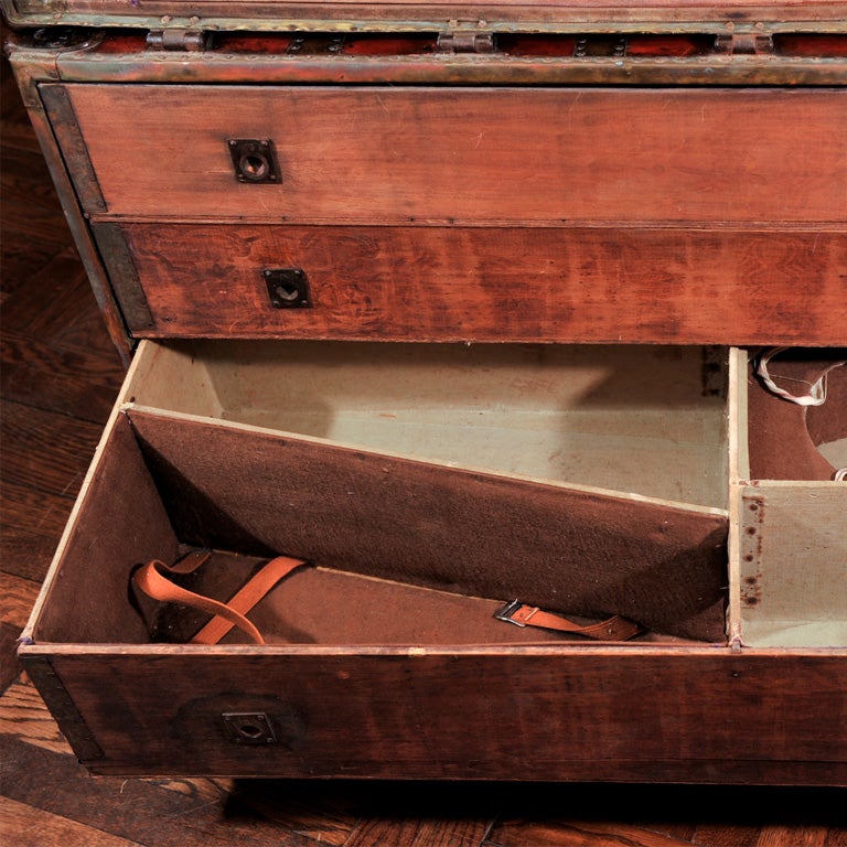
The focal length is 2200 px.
How far does the camera sit from the leather strap at x=218, y=609 (feet)?
=> Looks like 7 feet.
i need the depth for the open drawer at x=610, y=544
Give it in feet.
=> About 6 feet from the camera.
